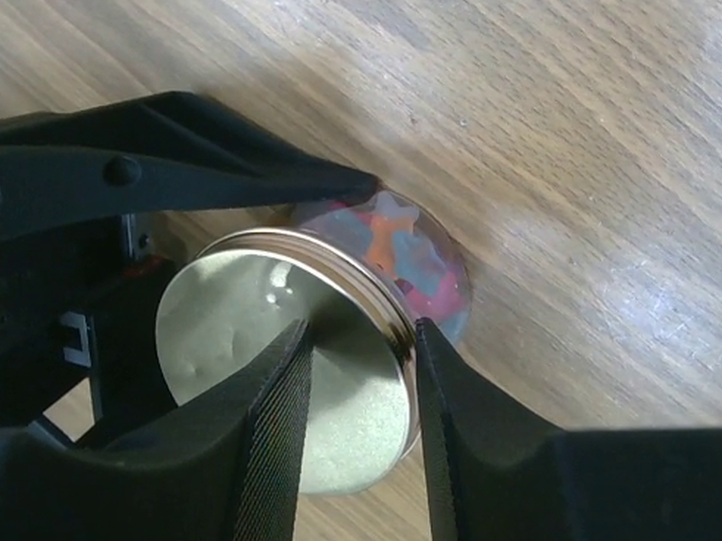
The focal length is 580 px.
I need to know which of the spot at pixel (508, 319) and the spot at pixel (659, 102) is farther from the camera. Between the spot at pixel (508, 319) and the spot at pixel (659, 102), the greater distance from the camera belongs to the spot at pixel (508, 319).
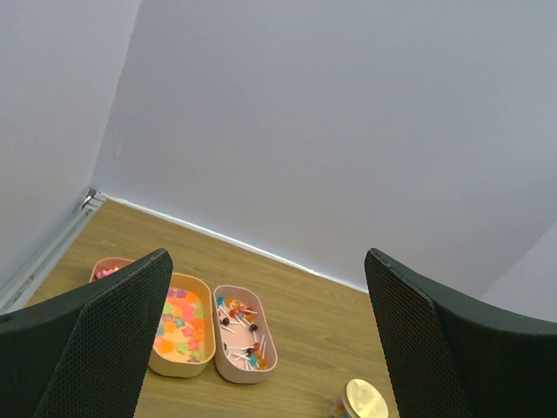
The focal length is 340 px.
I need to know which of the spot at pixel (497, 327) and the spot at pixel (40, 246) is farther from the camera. Between the spot at pixel (497, 327) and the spot at pixel (40, 246), the greater distance from the camera belongs to the spot at pixel (40, 246).
